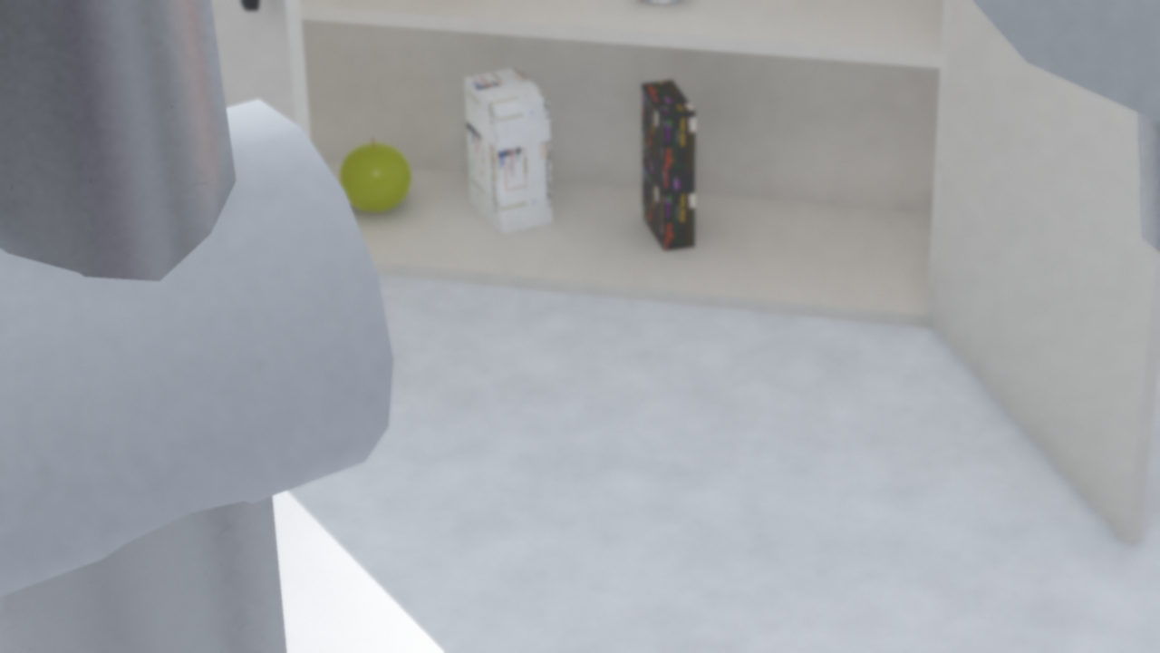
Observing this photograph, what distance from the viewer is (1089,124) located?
7.415 feet

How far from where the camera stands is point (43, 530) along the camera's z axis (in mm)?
558

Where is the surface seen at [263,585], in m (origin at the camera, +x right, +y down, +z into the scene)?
(-0.077, 0.063, 0.621)

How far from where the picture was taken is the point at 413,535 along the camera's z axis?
7.764 ft

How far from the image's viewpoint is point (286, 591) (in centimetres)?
80.5

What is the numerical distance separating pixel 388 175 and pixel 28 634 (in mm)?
2270

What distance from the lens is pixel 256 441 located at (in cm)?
58.1

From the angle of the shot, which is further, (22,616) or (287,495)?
(287,495)

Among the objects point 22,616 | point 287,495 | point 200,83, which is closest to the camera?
point 200,83

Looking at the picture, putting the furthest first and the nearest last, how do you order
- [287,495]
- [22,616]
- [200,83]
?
[287,495], [22,616], [200,83]

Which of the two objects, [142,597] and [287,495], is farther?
[287,495]

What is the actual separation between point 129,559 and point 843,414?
1984mm

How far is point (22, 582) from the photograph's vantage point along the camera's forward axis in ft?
1.885

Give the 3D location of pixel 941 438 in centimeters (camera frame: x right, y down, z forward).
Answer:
(35.2, 10.9, 249.5)

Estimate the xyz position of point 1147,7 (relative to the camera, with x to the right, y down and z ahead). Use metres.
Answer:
(0.060, -0.034, 0.270)

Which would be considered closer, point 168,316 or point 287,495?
point 168,316

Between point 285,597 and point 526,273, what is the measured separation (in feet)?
6.484

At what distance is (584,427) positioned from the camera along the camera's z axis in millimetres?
2525

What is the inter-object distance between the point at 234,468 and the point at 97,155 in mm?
81

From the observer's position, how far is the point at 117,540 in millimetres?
581

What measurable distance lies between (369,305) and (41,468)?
84 mm

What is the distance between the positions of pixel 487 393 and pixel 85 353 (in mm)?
2036

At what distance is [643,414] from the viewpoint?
254.5 centimetres
